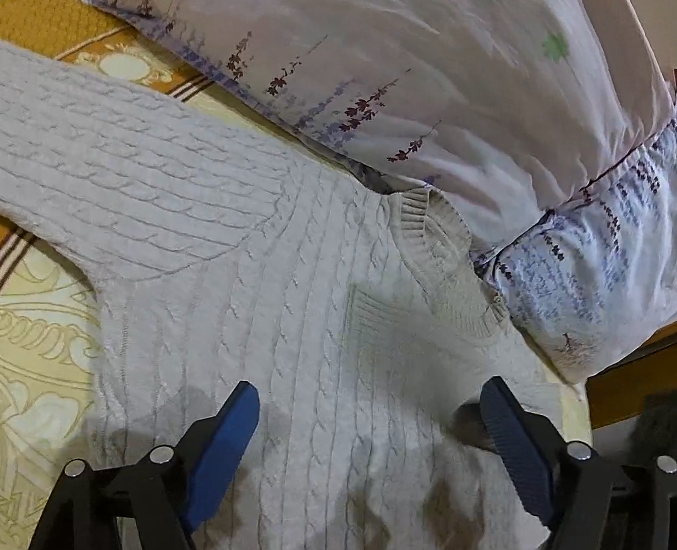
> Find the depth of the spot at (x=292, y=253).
approximately 20.1 cm
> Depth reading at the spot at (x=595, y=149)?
approximately 24.0 cm
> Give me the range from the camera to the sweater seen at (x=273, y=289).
approximately 18.1 cm
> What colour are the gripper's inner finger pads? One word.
Blue
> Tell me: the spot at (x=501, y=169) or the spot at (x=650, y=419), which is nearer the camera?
the spot at (x=650, y=419)
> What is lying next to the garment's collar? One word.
Pillow
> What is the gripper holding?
The gripper doesn't appear to be holding anything; its jaws are open above the knitted garment.
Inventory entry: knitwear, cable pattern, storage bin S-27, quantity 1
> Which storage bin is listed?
The listed storage bin is S-27.
